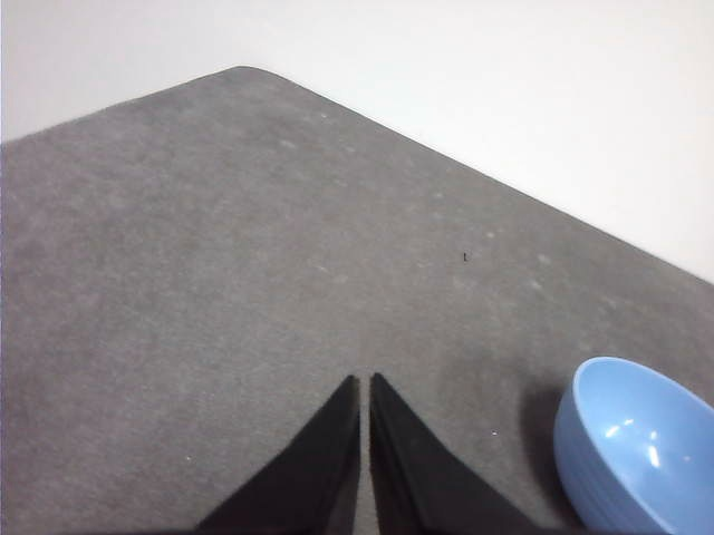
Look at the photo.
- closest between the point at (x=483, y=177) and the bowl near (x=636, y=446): the bowl near (x=636, y=446)
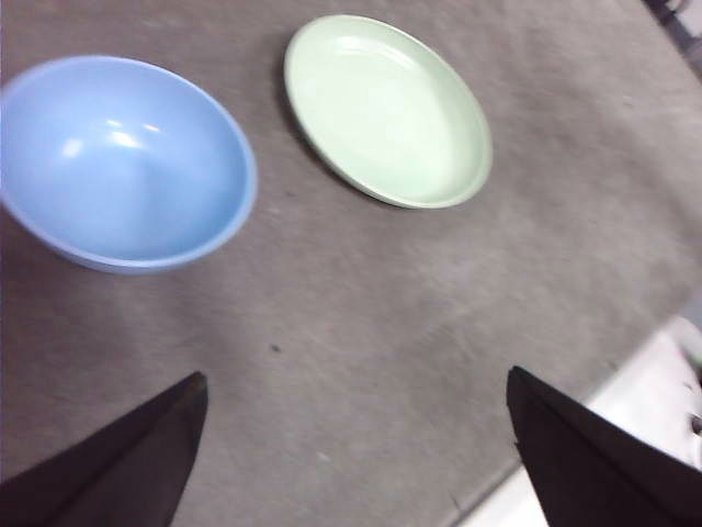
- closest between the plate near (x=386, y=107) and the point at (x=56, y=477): the point at (x=56, y=477)
